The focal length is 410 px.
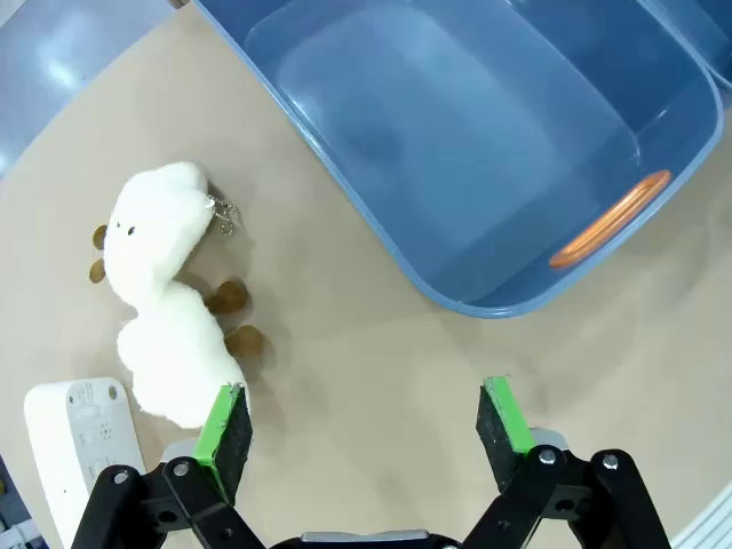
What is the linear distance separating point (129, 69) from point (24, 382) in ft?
0.874

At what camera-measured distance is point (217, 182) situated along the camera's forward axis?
26.0 centimetres

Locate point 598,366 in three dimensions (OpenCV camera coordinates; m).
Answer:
(0.157, 0.054, 0.234)

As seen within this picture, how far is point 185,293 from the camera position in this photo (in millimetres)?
226

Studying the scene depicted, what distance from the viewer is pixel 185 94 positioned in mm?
274

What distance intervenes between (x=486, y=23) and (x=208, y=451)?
0.322m

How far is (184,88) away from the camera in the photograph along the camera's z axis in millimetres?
275

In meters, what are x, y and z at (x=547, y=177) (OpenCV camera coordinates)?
(0.122, -0.068, 0.242)

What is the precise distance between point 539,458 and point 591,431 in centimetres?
18.1

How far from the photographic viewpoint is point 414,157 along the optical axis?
0.821 feet

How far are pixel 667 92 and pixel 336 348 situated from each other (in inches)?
10.69

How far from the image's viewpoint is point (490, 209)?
9.52 inches

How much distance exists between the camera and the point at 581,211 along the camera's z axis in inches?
9.33

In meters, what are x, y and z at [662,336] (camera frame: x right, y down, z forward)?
(0.215, 0.037, 0.234)

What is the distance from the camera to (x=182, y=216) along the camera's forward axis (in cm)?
21.7

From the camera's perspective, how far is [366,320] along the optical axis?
239 mm

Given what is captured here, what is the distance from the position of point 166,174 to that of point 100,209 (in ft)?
0.261

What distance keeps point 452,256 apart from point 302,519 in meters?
0.186
